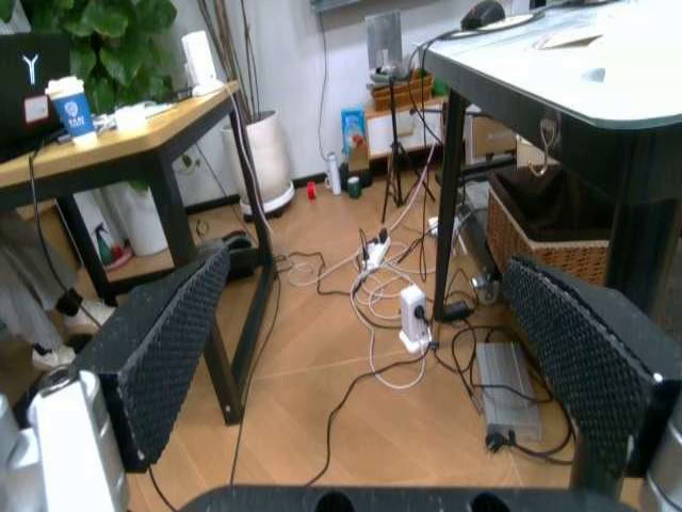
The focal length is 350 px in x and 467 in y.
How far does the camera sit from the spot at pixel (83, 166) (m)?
Roughly 0.85 m from the viewpoint.
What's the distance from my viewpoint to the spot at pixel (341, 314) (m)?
That's 1.49 m.
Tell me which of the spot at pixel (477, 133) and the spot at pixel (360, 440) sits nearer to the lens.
The spot at pixel (360, 440).
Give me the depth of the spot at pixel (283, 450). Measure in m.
Depth: 1.05 m.
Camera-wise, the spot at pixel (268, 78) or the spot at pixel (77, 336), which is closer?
Looks like the spot at pixel (77, 336).
